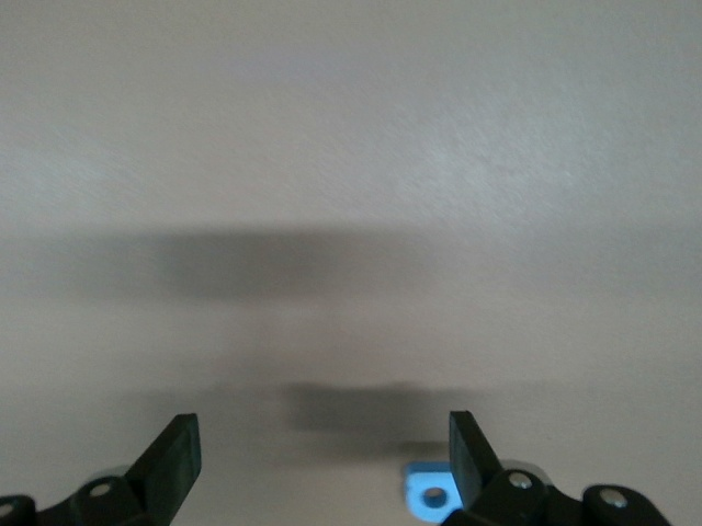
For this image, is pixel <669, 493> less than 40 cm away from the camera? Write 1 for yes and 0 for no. 1
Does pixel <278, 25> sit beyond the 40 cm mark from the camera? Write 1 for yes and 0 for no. 0
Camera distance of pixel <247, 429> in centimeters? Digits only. 19.2
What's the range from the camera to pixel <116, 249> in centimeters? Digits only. 18.1
